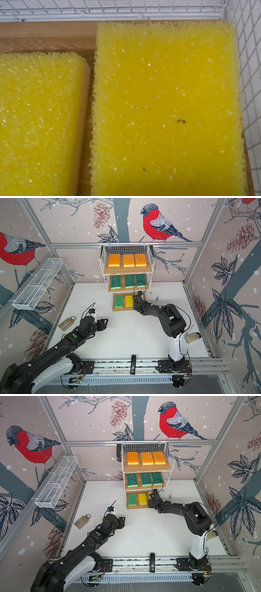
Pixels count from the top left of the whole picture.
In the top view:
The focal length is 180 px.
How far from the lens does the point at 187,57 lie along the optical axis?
0.269 feet

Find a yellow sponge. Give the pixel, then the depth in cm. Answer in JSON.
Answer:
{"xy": [164, 113], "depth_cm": 7.9}

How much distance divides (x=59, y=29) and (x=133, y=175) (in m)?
0.144

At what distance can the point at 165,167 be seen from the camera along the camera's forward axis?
0.243 ft

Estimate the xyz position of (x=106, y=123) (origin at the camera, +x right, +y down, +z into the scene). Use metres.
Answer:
(-0.010, 0.011, 0.085)

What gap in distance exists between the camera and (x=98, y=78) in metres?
0.091

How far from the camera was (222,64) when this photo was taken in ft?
0.255

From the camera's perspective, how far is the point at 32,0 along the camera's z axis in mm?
191

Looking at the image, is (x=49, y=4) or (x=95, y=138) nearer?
(x=95, y=138)

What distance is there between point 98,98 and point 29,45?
0.382ft

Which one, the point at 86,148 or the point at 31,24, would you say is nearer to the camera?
the point at 86,148

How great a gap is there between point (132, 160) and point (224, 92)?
1.91 inches

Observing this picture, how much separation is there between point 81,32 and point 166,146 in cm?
13.3

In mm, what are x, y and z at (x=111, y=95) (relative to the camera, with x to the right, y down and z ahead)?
(-8, -1, 87)

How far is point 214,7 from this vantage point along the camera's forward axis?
6.62 inches

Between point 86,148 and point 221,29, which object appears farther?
point 86,148

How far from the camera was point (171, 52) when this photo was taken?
0.085 metres

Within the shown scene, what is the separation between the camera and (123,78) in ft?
0.287
